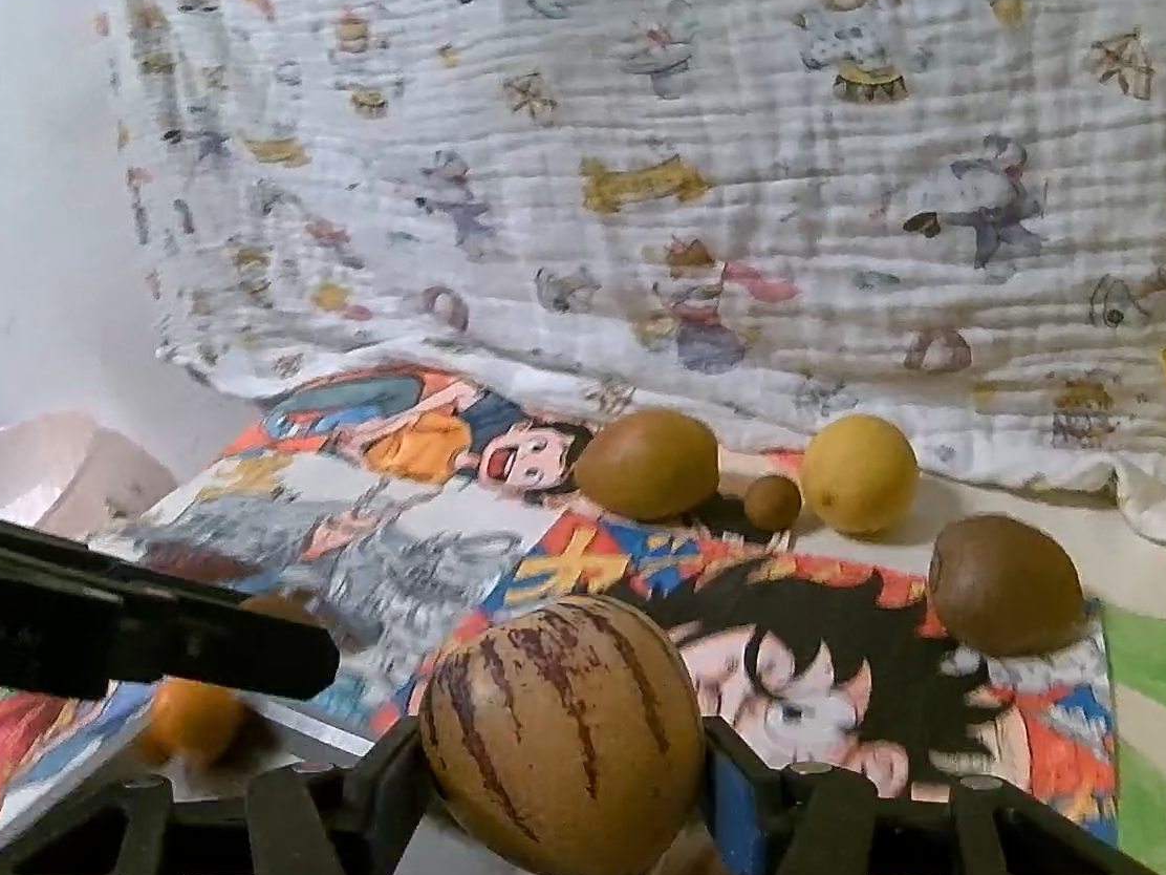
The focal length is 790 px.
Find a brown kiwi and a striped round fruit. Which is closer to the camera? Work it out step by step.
Brown kiwi: pixel (1005, 587), depth ≈ 26.2 cm
Striped round fruit: pixel (562, 739), depth ≈ 11.6 cm
Depths: 11.6 < 26.2
Closer to the camera: striped round fruit
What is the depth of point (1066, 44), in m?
0.248
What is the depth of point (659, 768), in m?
0.118
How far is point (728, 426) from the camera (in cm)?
43.9
